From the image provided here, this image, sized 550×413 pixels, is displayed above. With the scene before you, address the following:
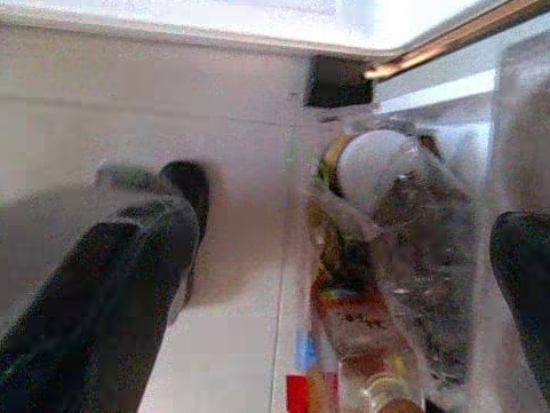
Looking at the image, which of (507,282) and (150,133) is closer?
(507,282)

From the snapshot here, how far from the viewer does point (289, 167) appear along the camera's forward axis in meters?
0.626

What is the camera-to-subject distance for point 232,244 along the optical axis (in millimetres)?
634

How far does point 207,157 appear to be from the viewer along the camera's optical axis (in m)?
0.606

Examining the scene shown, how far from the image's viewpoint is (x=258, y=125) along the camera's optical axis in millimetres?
606

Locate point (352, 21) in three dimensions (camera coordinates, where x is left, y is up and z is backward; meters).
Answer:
(-0.063, 0.150, -0.366)

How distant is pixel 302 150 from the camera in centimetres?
62.2

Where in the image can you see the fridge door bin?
(392, 256)

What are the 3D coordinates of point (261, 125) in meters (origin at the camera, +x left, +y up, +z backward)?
(0.017, 0.107, -0.606)

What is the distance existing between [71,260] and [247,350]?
626 mm

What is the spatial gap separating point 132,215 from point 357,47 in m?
0.340

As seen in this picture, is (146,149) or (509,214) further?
(146,149)

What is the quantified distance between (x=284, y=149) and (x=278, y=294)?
20.4 cm

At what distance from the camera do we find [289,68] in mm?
588

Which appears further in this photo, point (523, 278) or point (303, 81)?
point (303, 81)

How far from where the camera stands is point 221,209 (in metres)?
0.623

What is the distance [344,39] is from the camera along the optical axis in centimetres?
37.1
